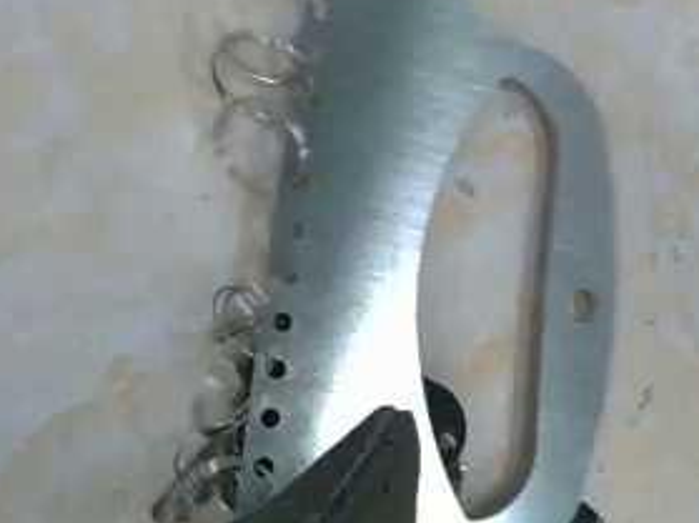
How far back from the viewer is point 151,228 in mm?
242

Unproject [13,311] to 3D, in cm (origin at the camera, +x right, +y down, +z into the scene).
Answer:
(-6.5, 1.0, 23.3)

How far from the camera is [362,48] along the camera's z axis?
259 millimetres

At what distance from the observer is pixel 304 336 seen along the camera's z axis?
24.0 centimetres

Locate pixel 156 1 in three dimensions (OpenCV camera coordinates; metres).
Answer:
(-0.040, -0.057, 0.251)

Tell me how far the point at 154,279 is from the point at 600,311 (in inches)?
4.08

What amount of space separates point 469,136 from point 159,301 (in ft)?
0.27

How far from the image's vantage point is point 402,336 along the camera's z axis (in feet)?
0.80

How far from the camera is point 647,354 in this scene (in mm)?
261

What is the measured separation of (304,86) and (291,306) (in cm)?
5.2

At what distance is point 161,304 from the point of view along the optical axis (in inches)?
9.41

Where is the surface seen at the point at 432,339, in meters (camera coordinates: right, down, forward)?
(0.020, 0.018, 0.251)

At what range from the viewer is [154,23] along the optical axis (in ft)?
0.82

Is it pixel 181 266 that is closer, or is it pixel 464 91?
pixel 181 266

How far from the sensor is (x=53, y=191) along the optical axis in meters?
0.24

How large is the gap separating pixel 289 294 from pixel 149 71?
5.7cm

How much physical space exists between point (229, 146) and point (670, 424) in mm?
124

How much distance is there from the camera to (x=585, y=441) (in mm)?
253
